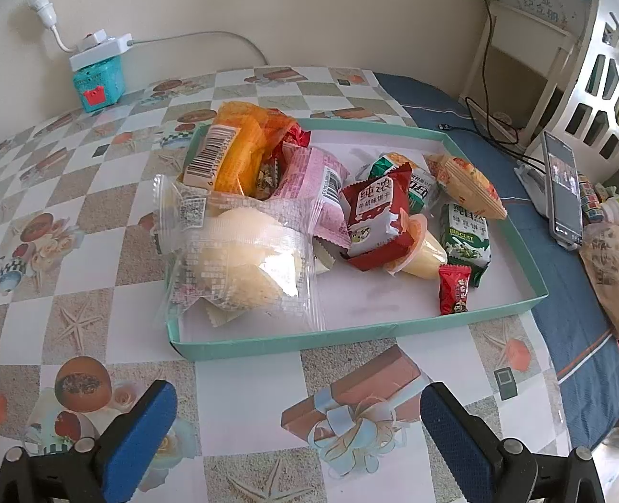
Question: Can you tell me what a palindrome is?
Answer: A palindrome is a word or phrase that reads the same forwards and backwards, such as 'level'.

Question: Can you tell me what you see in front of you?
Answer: A shallow tray of assorted packaged snacks sits on a patterned tablecloth, with a phone off to the right and my two gripper fingers at the bottom.

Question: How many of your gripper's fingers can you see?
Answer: Two fingers

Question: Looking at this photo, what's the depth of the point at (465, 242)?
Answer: 214mm.

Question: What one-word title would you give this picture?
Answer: Snacks

